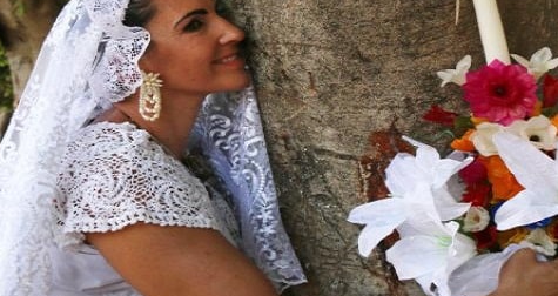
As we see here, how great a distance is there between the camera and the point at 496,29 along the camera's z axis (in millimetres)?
2017

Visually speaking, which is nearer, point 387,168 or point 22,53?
point 387,168

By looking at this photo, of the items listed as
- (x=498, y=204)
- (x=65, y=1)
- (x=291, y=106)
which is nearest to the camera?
(x=498, y=204)

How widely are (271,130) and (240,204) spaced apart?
0.22 meters

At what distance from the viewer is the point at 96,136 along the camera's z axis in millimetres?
2350

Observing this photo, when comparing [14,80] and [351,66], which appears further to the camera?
[14,80]

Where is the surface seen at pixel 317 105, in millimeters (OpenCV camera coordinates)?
(90, -99, 2329)

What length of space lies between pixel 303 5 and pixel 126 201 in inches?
23.6

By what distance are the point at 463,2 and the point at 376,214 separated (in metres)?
0.53

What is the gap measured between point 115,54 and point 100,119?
17cm

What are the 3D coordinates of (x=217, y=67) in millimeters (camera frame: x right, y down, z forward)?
(-146, -193, 2414)

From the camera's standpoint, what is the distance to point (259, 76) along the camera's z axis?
247 centimetres

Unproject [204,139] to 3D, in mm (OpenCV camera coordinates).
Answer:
(-198, -24, 2695)

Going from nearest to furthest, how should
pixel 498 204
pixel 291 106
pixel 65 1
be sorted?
pixel 498 204 < pixel 291 106 < pixel 65 1

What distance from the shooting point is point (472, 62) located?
2.24m

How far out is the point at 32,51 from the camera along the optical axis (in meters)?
8.43

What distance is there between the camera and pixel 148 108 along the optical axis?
2417mm

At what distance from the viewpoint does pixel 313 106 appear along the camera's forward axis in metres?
2.34

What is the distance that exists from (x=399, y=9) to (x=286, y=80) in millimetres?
333

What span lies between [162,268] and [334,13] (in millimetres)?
683

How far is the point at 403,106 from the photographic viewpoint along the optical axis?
2.24 metres

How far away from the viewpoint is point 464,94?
215cm

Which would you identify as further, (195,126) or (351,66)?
(195,126)
